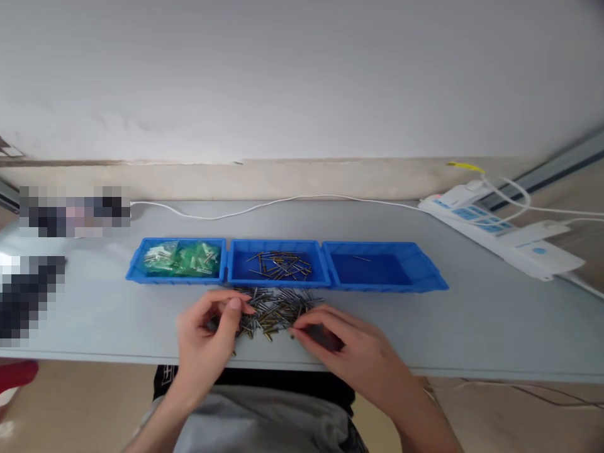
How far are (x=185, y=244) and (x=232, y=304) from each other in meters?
0.158

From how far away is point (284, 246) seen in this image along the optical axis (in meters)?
0.352

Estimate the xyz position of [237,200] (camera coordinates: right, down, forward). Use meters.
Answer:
(-0.150, -0.083, 0.453)

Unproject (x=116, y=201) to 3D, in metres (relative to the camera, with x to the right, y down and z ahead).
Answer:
(-0.380, -0.070, 0.315)

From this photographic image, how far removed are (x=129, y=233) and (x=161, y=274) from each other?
0.586 ft

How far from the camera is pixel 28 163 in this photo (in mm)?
239

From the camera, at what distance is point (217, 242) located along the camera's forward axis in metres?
0.310

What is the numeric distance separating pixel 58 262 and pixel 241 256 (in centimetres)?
33.7

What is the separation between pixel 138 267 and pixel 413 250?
43.9cm

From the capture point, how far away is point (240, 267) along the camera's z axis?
33.1cm

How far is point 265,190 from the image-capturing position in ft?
1.453

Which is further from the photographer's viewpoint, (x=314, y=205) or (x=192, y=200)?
(x=314, y=205)

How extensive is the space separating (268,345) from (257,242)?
190mm

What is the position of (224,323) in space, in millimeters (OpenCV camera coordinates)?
(-80, 138, 196)

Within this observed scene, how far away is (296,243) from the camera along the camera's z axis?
0.350 meters

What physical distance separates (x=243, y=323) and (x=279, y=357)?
64 mm

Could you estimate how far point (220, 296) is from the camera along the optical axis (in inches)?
8.35

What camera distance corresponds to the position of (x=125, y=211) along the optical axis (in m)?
0.332

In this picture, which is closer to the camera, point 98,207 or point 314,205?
point 98,207

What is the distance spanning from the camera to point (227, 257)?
0.291 meters
